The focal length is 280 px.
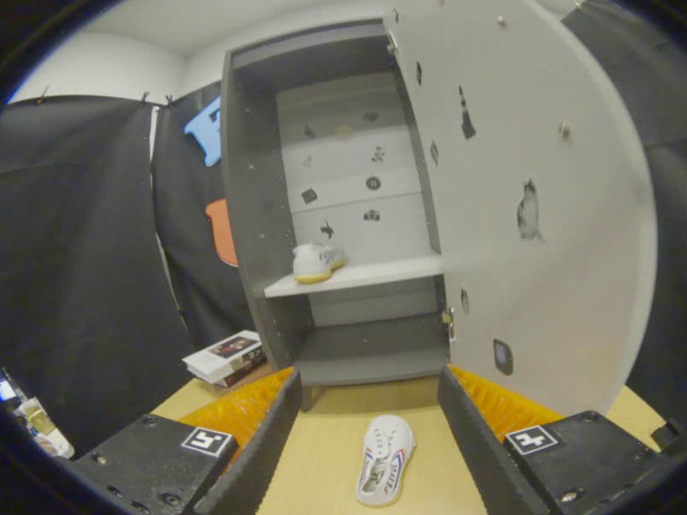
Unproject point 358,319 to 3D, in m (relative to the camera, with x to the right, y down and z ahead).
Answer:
(0.037, 0.185, 0.719)

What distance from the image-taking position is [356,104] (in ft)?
2.244

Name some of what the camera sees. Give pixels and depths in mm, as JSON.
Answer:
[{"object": "grey shoe cabinet", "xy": [322, 207], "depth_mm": 735}, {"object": "wooden table", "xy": [322, 474], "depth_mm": 334}, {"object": "yellow sole", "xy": [311, 278], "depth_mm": 495}]

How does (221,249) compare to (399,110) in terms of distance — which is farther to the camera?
(221,249)

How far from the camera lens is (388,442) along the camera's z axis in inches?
14.15

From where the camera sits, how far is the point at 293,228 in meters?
0.749

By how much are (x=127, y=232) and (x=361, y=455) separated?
3.846ft

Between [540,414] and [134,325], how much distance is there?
122.9cm

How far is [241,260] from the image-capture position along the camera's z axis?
1.546ft

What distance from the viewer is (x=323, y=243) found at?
2.452 ft

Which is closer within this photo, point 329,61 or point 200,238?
point 329,61

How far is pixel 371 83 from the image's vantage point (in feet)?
2.186

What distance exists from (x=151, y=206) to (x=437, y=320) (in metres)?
1.218

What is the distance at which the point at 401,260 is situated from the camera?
2.051 feet

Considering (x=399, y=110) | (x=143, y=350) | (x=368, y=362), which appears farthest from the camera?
(x=143, y=350)

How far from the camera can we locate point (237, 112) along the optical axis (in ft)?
1.575

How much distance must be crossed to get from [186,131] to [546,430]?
4.754ft

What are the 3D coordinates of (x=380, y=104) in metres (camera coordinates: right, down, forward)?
(0.093, -0.490, 0.672)
